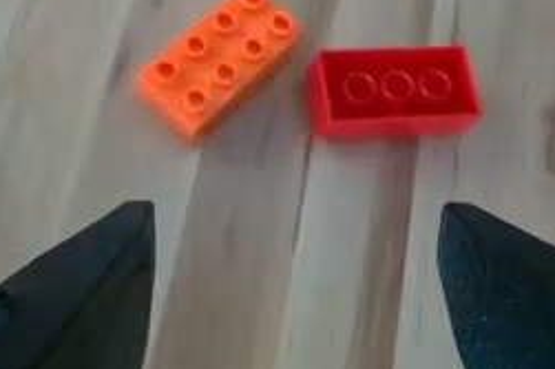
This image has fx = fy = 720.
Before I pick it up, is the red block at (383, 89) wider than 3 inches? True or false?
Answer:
False.
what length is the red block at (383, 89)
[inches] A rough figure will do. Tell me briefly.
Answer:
Around 3 inches long.
